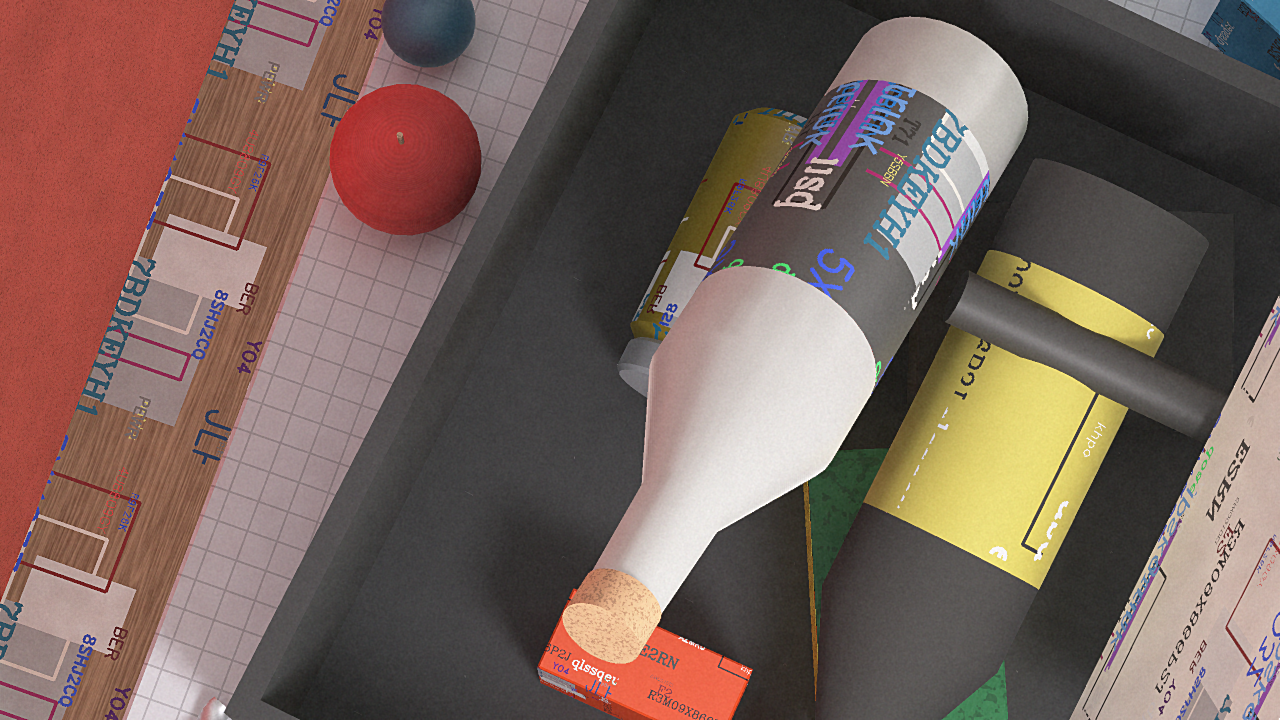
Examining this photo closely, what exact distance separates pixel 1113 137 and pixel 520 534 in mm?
303

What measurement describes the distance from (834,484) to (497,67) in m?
0.237

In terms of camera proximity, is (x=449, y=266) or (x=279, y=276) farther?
(x=279, y=276)

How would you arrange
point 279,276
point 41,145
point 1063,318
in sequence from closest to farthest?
point 1063,318
point 41,145
point 279,276

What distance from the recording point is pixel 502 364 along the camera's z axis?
1420 millimetres

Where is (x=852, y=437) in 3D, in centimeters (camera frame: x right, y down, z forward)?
(8.9, 3.2, 141.5)

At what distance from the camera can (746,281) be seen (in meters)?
1.239

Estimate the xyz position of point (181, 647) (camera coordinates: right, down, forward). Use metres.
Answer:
(-0.189, 0.118, 1.399)

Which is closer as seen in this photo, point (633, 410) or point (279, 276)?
point (633, 410)

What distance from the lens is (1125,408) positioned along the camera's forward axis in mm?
1314

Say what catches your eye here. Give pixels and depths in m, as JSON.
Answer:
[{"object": "box", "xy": [648, 681], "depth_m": 1.333}]

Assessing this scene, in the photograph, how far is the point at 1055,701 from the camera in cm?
139.4

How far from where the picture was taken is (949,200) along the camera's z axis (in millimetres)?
1290

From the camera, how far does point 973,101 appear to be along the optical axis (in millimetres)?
1311

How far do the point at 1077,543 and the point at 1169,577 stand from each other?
0.145 meters

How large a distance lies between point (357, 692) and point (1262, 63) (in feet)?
1.508

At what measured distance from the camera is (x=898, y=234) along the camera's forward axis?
4.153 ft

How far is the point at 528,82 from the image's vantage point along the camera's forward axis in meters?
1.448
